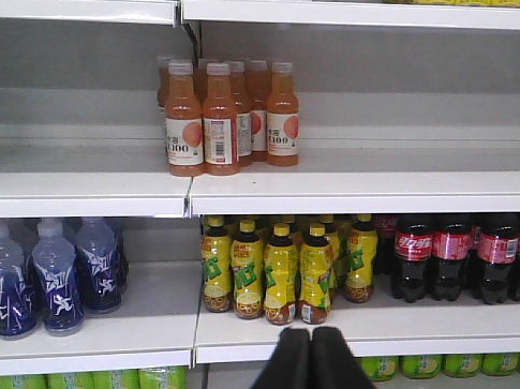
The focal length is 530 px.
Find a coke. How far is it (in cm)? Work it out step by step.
Location: (413, 244)
Edge pixels: (396, 256), (428, 259)
Span in the image = √((428 − 396)² + (259 − 256)²) = 32 px
True span ≈ 6.8 cm
Depth = focal length × true span / span in the image = 530 × 6.8 / 32 = 112.6 cm
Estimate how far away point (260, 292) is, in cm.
106.3
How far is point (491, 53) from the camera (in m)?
1.173
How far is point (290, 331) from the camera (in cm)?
11.1
